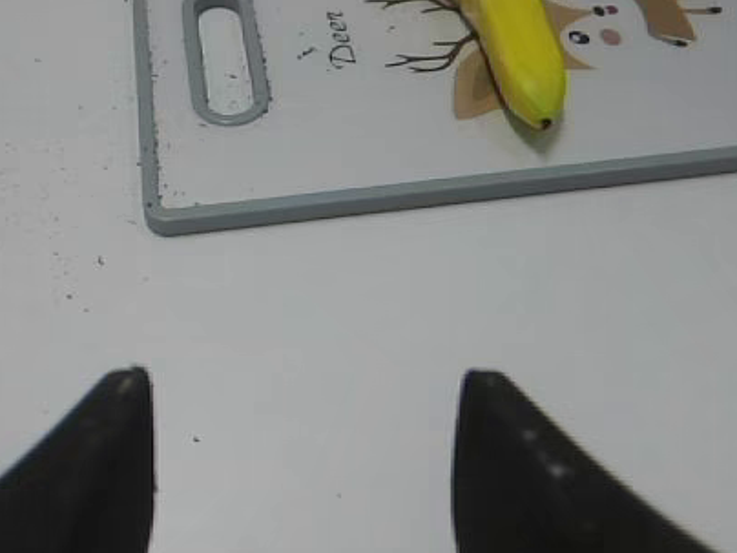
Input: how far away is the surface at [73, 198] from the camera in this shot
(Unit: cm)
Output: 42.2cm
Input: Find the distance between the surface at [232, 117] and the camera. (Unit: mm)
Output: 447mm
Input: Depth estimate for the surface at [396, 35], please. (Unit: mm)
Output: 485mm
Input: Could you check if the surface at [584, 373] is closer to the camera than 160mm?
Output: no
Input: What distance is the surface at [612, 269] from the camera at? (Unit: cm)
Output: 41.0cm
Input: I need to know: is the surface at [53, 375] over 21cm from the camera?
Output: yes
